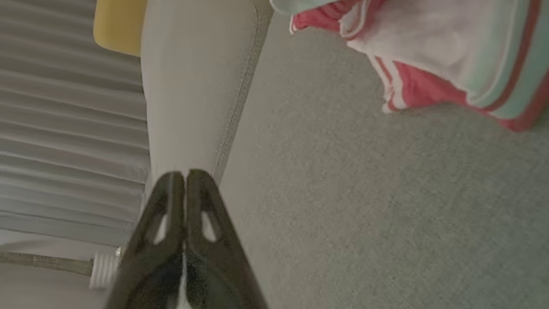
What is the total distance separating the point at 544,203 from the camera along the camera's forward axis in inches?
6.10

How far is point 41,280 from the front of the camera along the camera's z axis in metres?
3.458

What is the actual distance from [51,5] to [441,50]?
3.856 m

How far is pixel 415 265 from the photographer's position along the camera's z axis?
7.62 inches

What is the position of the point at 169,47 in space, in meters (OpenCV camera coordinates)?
(-0.272, -0.282, 1.147)

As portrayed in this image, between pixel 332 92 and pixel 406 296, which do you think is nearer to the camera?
pixel 406 296

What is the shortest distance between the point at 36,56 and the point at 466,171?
395.5 cm

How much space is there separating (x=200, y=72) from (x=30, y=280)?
3464 mm

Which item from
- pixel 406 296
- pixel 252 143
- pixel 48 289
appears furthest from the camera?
pixel 48 289

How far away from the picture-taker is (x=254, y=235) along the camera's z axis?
0.333m

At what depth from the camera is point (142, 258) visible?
0.247ft

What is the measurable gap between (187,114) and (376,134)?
582 mm

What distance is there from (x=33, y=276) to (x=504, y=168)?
13.189 ft

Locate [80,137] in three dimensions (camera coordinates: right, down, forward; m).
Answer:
(-1.736, -0.152, 3.821)

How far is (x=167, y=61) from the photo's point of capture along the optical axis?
1123 mm

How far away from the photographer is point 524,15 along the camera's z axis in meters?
0.145

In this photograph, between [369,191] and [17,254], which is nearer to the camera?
[369,191]

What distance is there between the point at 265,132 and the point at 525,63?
8.88 inches

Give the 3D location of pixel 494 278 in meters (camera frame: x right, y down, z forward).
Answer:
(0.071, 0.041, 0.165)

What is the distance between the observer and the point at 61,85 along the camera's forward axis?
3606mm

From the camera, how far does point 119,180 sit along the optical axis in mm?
4086

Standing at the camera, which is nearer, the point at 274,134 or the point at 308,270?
the point at 308,270

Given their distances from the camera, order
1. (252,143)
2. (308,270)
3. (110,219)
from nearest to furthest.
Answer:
(308,270) → (252,143) → (110,219)
